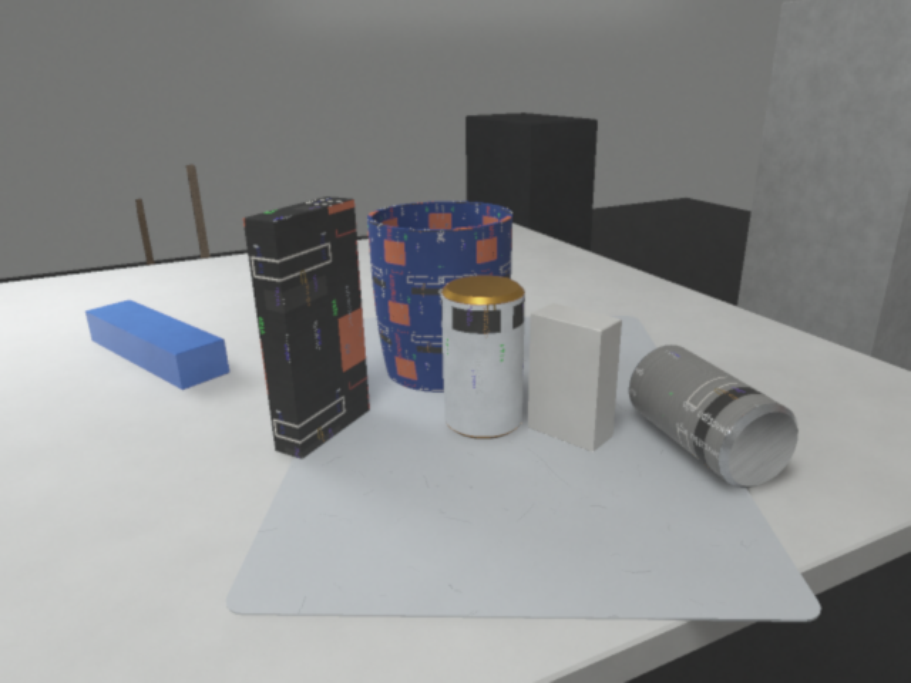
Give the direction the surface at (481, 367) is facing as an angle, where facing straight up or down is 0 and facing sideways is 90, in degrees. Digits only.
90
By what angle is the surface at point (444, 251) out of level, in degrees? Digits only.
90
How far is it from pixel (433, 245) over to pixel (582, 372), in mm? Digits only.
166
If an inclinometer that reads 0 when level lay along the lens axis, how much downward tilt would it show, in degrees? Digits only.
22
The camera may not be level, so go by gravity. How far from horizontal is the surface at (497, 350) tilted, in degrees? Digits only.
90
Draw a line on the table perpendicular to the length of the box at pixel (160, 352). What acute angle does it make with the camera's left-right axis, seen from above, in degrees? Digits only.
49
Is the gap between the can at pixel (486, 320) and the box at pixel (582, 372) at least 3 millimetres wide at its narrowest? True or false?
true
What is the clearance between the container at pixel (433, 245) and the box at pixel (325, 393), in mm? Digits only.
45
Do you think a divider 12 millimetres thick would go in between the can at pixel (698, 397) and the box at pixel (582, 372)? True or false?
true
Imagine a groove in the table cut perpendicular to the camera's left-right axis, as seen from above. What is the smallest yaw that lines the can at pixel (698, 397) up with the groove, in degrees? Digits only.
18
